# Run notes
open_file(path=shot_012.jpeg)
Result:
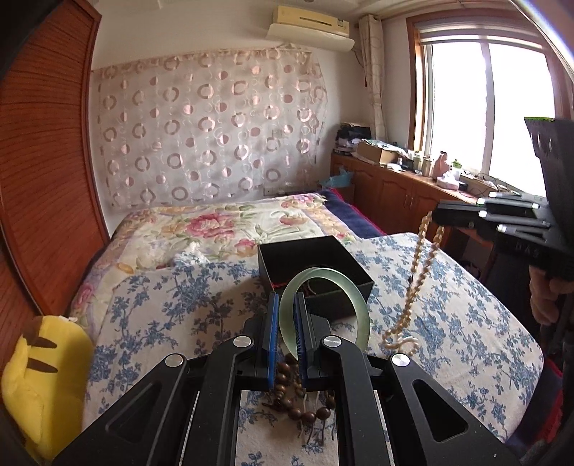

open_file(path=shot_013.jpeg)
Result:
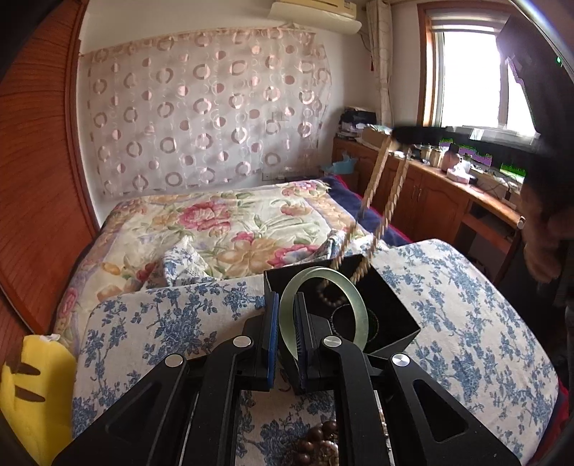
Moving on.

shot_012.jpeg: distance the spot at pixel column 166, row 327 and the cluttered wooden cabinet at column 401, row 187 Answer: Estimated: 169.1 cm.
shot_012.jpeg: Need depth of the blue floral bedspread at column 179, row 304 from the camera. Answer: 29.7 cm or so.
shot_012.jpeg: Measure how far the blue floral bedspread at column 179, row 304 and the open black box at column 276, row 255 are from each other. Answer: It's about 17.2 cm.
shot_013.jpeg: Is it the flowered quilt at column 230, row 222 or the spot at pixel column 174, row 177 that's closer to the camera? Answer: The nearer one is the flowered quilt at column 230, row 222.
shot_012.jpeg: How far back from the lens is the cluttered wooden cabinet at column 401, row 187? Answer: Approximately 147.1 cm.
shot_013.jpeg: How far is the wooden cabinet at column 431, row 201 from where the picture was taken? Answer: Depth: 122.7 cm.
